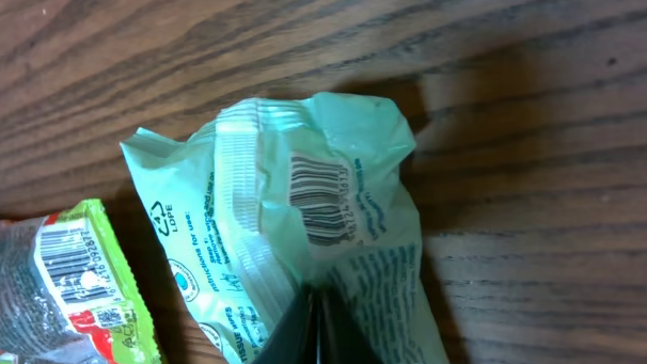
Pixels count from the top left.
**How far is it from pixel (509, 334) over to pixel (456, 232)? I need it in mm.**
Straight line: 38 millimeters.

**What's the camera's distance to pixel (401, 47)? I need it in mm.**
Somewhere near 93 millimeters.

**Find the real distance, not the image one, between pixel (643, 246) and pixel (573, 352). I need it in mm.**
That's roughly 38 millimeters.

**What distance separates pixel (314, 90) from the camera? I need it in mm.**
104 millimeters or so.

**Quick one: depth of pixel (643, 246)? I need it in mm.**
It's about 90 millimeters away.

